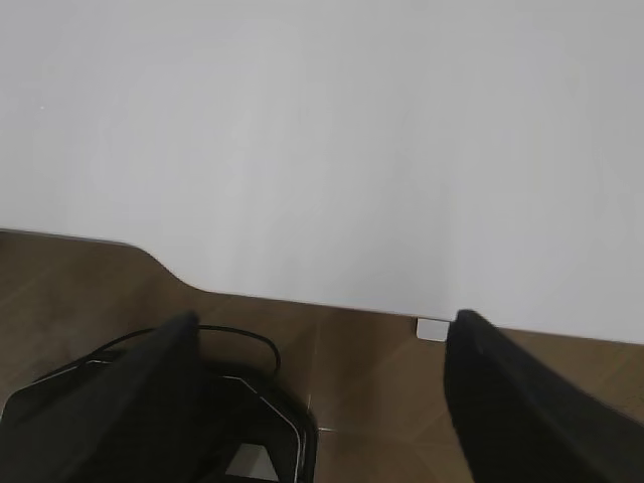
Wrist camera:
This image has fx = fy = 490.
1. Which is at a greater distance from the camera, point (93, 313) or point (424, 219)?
Point (93, 313).
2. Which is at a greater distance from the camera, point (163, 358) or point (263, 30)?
Point (263, 30).
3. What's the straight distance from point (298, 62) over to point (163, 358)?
28.4 cm.
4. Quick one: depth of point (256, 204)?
32.1 cm.
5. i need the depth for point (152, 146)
33.0 cm.
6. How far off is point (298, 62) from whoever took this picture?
34.3 cm.
